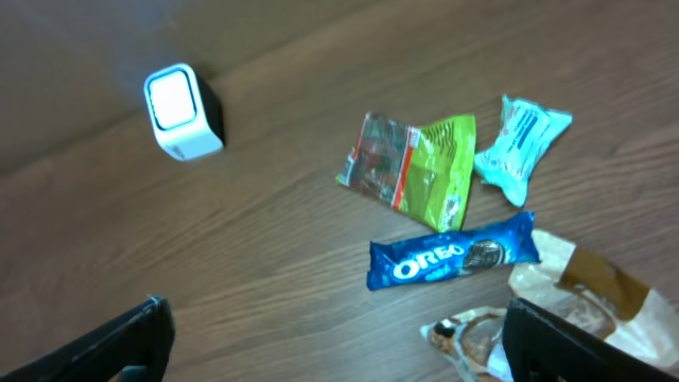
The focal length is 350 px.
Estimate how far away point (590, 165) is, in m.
0.401
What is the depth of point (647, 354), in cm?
29.7
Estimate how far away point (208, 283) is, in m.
0.490
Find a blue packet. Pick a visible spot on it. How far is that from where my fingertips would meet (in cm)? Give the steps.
Where the fingertips would meet: at (335, 315), depth ≈ 9.5 cm
Blue packet: at (439, 256), depth ≈ 38.1 cm
Forward = object depth − fingertip depth = 38.1 − 9.5 = 28.6 cm
Right of the fingertips ≈ 11.5 cm
Down from the fingertips ≈ 3.9 cm
Straight-line distance = √(forward² + right² + down²) = √(28.6² + 11.5² + 3.9²) = 31.1 cm
